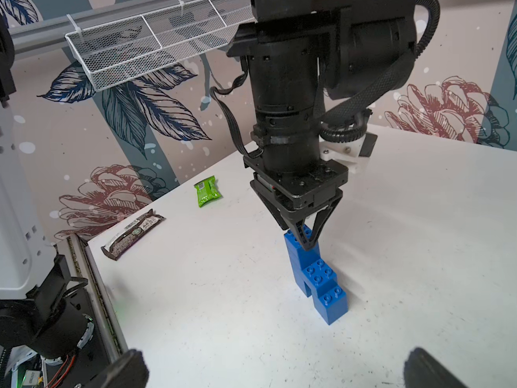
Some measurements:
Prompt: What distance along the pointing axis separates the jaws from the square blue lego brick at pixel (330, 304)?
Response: Approximately 18.0 cm.

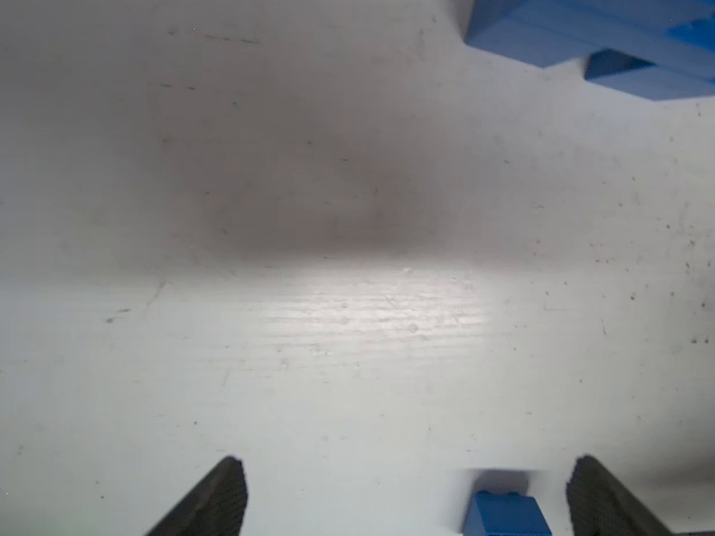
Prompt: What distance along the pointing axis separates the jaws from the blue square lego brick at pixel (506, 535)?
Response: Approximately 4.0 cm.

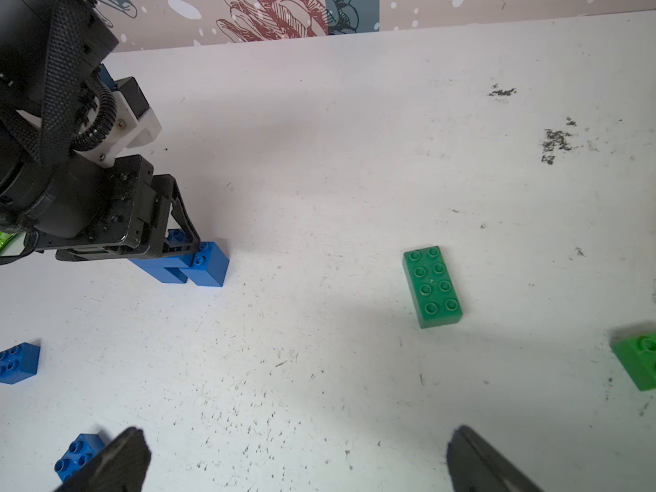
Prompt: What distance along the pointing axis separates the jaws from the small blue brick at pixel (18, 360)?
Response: Approximately 19.2 cm.

